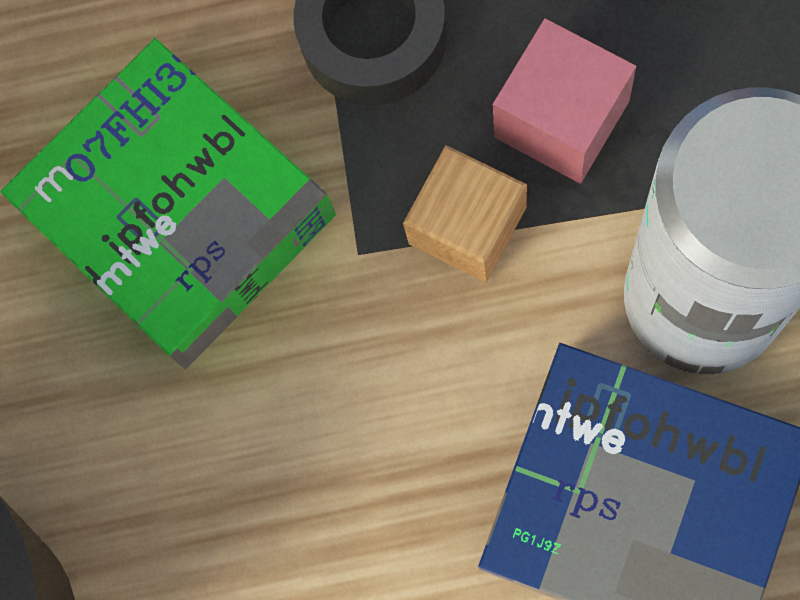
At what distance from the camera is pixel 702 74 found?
1.767 ft

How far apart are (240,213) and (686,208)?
0.568ft

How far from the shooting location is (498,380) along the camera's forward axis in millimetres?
522

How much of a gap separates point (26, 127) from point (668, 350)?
0.24 meters

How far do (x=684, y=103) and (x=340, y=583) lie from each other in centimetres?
20.0

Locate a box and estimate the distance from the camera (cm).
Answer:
(170, 202), 51.6 cm

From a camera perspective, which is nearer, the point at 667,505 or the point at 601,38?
the point at 667,505

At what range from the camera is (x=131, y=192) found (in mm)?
518

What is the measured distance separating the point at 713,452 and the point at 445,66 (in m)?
0.16

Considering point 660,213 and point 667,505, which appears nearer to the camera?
point 660,213

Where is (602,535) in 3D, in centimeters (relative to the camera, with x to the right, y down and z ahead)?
(6.2, 7.2, 48.0)

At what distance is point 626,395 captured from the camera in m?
0.49

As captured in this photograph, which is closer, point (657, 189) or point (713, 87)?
point (657, 189)

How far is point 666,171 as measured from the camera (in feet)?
1.30

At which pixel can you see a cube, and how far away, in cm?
[466, 213], 50.3 cm

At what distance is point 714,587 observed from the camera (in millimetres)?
474

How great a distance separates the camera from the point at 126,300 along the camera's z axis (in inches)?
20.07

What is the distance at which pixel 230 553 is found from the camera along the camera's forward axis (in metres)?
0.52

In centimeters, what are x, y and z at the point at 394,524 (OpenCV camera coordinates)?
(-0.2, 7.4, 51.5)
